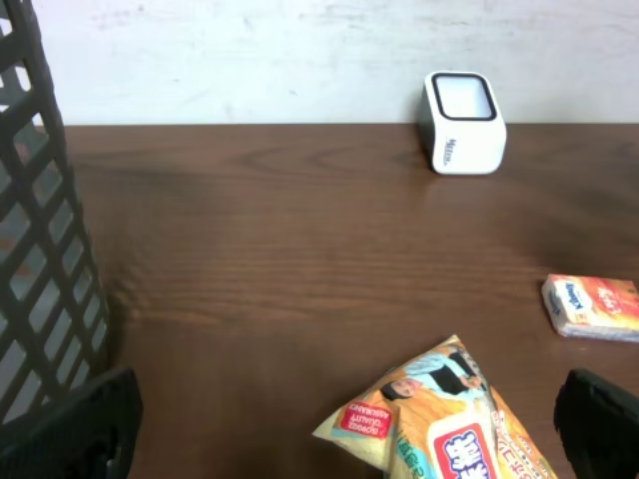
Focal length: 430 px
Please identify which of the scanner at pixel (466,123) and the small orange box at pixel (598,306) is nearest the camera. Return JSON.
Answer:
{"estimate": "small orange box"}
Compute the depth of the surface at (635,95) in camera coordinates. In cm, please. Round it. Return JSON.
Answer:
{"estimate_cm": 60}
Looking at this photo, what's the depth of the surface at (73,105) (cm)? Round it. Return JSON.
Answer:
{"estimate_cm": 56}
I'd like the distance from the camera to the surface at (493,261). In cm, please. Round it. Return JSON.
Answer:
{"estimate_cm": 41}
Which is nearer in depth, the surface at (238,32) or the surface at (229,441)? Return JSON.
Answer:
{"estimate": "surface at (229,441)"}
